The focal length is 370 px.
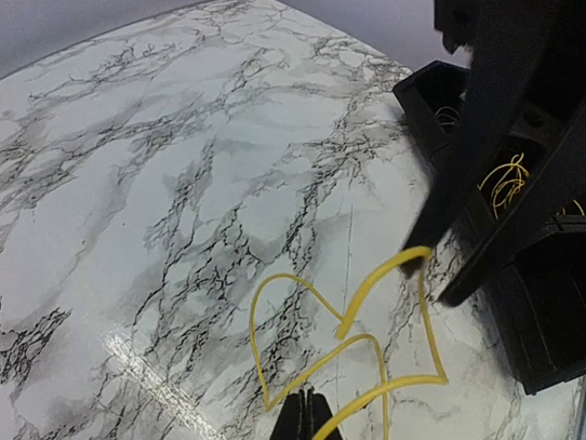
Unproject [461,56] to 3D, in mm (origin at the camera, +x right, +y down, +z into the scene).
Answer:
(270, -264, 506)

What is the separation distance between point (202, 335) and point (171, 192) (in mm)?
120

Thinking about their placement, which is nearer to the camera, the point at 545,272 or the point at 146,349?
the point at 146,349

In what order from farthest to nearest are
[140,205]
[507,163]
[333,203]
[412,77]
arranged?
1. [412,77]
2. [507,163]
3. [333,203]
4. [140,205]

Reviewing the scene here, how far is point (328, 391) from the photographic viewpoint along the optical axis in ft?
0.71

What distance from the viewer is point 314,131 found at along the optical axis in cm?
36.9

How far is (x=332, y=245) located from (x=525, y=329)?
169 millimetres

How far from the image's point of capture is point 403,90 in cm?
40.1

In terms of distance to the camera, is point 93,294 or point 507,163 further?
point 507,163

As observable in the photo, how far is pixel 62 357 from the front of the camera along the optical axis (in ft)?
0.62

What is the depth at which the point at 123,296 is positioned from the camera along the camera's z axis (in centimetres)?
22.4

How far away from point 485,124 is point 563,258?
1.148ft

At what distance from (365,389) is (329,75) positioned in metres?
0.38

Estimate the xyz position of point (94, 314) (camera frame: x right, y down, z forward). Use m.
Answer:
(-0.131, 0.062, 0.211)

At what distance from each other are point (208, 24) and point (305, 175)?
0.32 meters

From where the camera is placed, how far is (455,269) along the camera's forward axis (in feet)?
0.99

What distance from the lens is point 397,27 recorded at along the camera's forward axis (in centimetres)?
54.6

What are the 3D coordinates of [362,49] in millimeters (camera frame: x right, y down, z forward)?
(109, -271, 530)

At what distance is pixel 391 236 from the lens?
1.006 feet

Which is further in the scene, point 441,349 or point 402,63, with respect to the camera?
point 402,63

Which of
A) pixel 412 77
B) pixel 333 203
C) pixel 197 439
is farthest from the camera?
pixel 412 77

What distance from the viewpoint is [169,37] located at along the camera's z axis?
0.43m

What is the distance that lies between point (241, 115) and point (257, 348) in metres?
0.23
